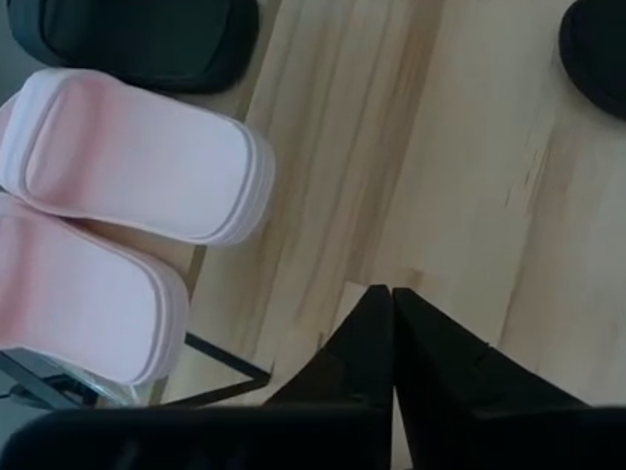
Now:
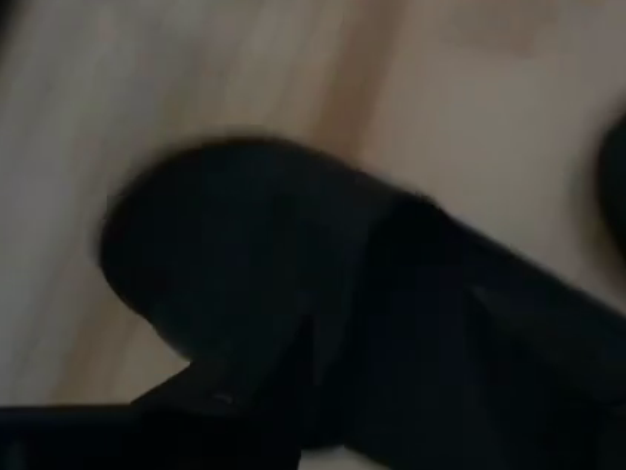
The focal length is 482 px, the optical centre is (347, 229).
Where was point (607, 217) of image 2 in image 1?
[572, 67]
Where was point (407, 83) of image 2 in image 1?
[460, 13]
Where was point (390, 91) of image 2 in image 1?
[450, 19]
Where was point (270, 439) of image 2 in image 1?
on the gripper
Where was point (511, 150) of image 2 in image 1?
[523, 43]
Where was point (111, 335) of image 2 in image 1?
[301, 181]
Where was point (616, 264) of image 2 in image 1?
[584, 96]
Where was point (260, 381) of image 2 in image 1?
on the gripper
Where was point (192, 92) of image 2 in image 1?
[330, 37]
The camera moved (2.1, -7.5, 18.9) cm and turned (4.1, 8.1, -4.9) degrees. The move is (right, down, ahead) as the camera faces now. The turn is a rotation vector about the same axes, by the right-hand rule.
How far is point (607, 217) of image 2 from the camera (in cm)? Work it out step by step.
Same point in image 1: (572, 67)
Lens distortion: small
Without the rotation = (572, 67) rotated by (-4.1, -8.1, 4.9) degrees = (501, 128)
Disparity in x = 501 − 607 = -106 px
Pixels from centre = 501 − 347 = 154 px
Depth = (focal length × move right − pixels from centre × move ahead) ÷ disparity = (482 × 2.1 − 154 × 18.9) ÷ (-106) = (1012.2 − 2910.6) ÷ (-106) = -1898.4 ÷ (-106) = 17.9 cm
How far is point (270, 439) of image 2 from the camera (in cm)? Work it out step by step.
Same point in image 1: it moves with the camera, so can't triangulate
Estimated depth ≈ 7.0 cm
